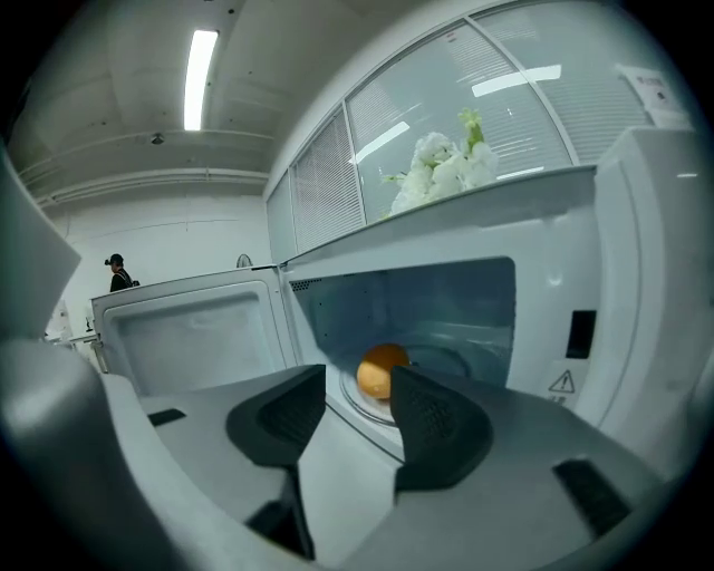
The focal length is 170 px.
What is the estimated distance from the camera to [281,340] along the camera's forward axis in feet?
0.862

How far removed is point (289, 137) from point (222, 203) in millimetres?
1541

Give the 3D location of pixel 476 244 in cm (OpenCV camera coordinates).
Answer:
(5.6, -1.8, 6.8)

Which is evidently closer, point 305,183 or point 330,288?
point 330,288

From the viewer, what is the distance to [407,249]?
0.318 ft

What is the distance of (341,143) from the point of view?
1080 millimetres

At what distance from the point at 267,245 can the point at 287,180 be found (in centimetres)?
120.6

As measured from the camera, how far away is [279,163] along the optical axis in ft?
6.247

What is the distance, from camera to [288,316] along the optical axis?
271 mm

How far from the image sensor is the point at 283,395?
0.061 metres

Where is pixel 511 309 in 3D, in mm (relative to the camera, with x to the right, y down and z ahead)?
(287, 48, 247)

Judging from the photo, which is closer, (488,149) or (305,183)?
(488,149)

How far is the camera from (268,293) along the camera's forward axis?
25.4 cm

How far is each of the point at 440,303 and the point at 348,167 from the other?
1.160m

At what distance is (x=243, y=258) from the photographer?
6.884ft

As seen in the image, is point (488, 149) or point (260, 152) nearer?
point (488, 149)

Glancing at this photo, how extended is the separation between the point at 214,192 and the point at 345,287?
10.633 feet

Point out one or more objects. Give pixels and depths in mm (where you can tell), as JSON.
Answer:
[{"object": "food", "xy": [383, 369], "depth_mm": 188}, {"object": "glass plate", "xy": [443, 357]}]
